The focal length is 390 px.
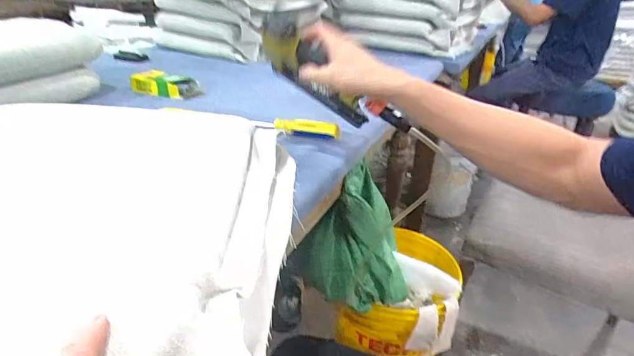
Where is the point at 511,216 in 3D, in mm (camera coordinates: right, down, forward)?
(484, 95, 964)

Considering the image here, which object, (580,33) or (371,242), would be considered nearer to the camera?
(371,242)

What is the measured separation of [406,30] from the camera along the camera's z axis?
56.17 inches

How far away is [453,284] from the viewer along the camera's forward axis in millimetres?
868

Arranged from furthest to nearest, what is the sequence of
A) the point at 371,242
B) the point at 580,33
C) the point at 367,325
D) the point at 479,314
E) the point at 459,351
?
the point at 580,33
the point at 479,314
the point at 459,351
the point at 367,325
the point at 371,242

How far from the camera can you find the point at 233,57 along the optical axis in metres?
1.203

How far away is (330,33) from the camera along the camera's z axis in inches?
22.62

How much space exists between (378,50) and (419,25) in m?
0.169

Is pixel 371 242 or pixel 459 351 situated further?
pixel 459 351

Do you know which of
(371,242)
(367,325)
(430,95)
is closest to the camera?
(430,95)

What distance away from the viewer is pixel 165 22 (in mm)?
1328

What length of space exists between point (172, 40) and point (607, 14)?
202.3 cm

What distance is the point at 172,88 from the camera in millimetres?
836

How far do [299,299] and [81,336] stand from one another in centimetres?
113.3

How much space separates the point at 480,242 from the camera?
96.0cm

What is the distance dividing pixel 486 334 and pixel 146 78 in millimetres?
1255

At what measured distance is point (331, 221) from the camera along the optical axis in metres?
0.780

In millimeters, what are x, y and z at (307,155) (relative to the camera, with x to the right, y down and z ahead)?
(-14, -33, 580)

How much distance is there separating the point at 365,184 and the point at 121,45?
6.370ft

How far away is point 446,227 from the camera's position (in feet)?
6.001

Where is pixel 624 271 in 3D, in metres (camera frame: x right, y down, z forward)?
(0.683, 0.208, 0.860)

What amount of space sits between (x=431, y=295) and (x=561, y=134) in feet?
1.721

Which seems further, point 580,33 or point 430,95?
point 580,33
